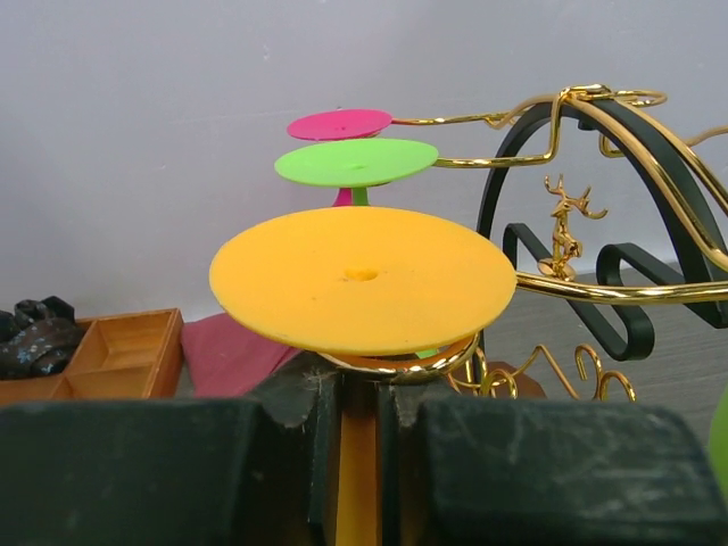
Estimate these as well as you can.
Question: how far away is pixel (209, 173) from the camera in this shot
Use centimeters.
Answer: 48.5 centimeters

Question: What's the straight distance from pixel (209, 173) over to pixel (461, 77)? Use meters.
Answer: 0.291 meters

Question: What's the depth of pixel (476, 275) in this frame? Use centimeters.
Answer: 10.4 centimeters

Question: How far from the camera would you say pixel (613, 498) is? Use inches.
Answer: 1.2 inches

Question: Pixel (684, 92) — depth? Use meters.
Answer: 0.523 meters

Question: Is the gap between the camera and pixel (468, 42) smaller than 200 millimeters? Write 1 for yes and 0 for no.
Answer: 0

